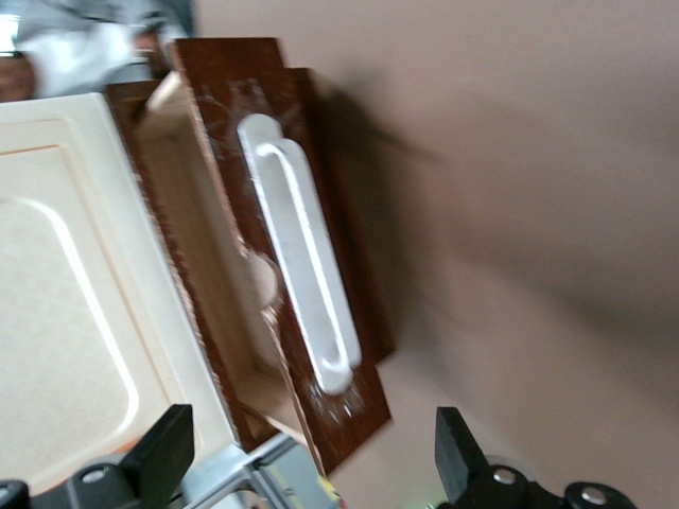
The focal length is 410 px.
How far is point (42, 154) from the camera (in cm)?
31.5
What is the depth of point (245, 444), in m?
0.396
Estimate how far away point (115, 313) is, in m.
0.343
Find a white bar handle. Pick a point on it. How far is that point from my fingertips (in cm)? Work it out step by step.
Where the fingertips would meet: at (311, 391), depth: about 16.3 cm
White bar handle: at (302, 280), depth: about 29.1 cm
Ahead = object depth - fingertip depth = 29.1 - 16.3 = 12.8 cm
Right of the fingertips: about -1.6 cm
Down from the fingertips: about -3.8 cm
Straight-line distance = sqrt(ahead^2 + right^2 + down^2) = sqrt(12.8^2 + (-1.6)^2 + (-3.8)^2) = 13.4 cm
